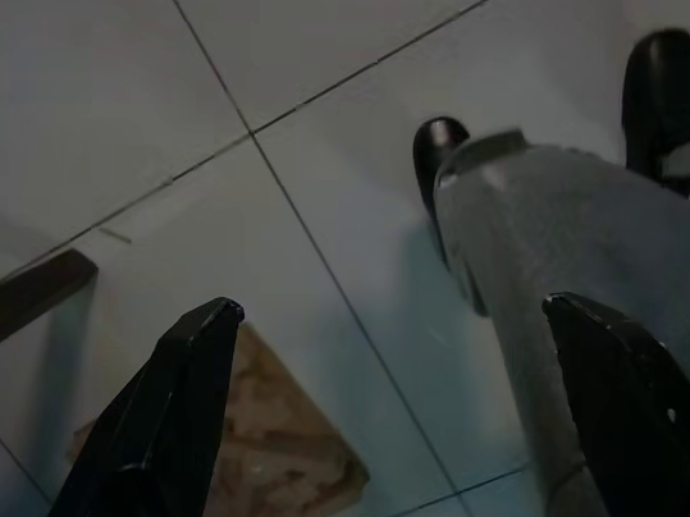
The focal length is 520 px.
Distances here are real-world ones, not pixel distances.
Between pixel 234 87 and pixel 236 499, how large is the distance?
56.7cm

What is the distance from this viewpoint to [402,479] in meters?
0.766

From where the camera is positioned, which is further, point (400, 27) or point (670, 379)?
point (400, 27)

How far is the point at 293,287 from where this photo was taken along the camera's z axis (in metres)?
0.665

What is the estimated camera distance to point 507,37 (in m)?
0.554

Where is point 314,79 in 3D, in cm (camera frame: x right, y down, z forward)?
(-3.4, -20.0, 57.8)

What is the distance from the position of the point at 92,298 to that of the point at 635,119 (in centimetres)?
67.0

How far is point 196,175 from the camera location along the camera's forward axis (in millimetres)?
618

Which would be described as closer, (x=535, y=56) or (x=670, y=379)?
(x=670, y=379)

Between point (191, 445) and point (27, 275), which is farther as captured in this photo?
point (27, 275)

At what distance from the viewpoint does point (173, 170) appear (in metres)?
0.618

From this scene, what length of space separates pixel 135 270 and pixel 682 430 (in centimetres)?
66.8

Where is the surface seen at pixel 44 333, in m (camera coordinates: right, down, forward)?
(-0.397, 0.099, 0.688)

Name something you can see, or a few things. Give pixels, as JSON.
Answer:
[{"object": "brown cardboard-like scrap", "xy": [266, 452]}]

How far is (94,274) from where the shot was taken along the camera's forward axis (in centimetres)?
65.8

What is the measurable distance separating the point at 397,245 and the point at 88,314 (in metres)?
0.409

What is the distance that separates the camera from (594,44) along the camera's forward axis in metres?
0.553

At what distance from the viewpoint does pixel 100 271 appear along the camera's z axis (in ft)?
2.170
